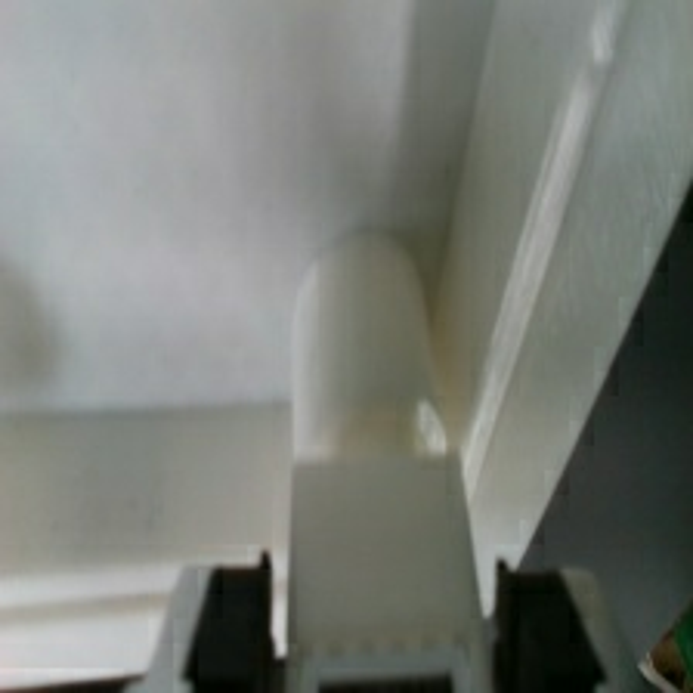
Input: What's the range from the camera to the white wall located at x=558, y=249?
Output: around 8.7 cm
Input: Please tell me whether the spot at x=666, y=125 or the spot at x=409, y=267 is farther from the camera.
Output: the spot at x=409, y=267
Input: Is the spot at x=88, y=279 in excess of 20 cm from the lens? Reply YES or NO.
Output: NO
Input: Distance of the spot at x=72, y=372 from the lens?
Output: around 12.3 cm
Input: depth of the spot at x=51, y=462
Output: around 12.3 cm
Input: How far is the white wall located at x=558, y=249 from the spot at x=88, y=279?
Output: around 9.9 cm
Input: Is the spot at x=344, y=406 more in the foreground than the spot at x=341, y=301? Reply YES or NO.
Output: YES
Input: How far apart are the spot at x=72, y=372 and the spot at x=409, y=267 in real space, point to point?
Output: around 8.6 cm
